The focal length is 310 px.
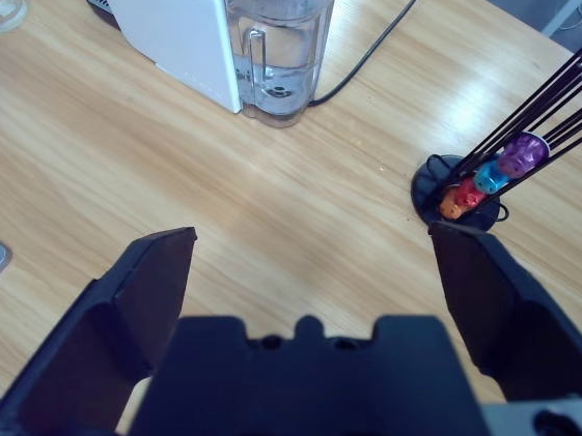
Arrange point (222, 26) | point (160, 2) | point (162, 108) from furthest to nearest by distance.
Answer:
point (162, 108)
point (160, 2)
point (222, 26)

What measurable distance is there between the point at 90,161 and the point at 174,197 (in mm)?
104

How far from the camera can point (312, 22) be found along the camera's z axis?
27.7cm

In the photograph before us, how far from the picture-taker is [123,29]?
1.304ft

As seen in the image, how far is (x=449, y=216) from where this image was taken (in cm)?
33.6

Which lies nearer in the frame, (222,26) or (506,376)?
(506,376)

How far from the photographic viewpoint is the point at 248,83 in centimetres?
35.3

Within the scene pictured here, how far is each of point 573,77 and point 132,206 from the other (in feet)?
1.338

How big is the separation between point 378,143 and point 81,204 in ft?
1.155

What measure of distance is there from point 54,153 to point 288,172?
26.5cm

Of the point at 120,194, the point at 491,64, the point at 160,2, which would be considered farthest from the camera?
the point at 491,64

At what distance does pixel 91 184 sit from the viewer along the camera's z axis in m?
0.357

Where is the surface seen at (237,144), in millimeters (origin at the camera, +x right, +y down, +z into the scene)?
(-65, -88, 386)

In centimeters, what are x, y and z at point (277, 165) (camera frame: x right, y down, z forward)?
(-1.6, -6.3, 37.9)

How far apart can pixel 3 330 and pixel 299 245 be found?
0.303 metres

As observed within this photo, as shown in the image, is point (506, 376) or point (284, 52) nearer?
point (506, 376)

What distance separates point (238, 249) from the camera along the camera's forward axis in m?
0.341

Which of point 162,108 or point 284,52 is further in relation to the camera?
point 162,108

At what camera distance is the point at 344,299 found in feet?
1.074

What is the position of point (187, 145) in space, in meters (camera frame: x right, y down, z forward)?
(-0.122, -0.085, 0.381)

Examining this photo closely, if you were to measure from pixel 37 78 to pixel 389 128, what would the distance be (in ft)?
1.452

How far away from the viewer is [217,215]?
1.157 ft

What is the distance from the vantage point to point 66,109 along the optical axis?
1.274ft
